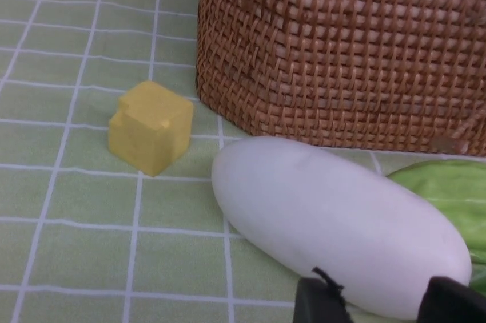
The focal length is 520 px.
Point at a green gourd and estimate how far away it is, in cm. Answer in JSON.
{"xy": [485, 194], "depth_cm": 23.6}
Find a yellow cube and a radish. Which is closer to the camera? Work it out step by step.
Yellow cube: at (149, 124), depth ≈ 26.5 cm
Radish: at (319, 211), depth ≈ 21.5 cm
Compare the depths: 21.5 < 26.5
Closer: radish
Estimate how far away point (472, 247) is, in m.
0.238
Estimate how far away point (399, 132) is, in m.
0.307
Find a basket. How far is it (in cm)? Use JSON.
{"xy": [378, 61], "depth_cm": 27.5}
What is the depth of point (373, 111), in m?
0.297
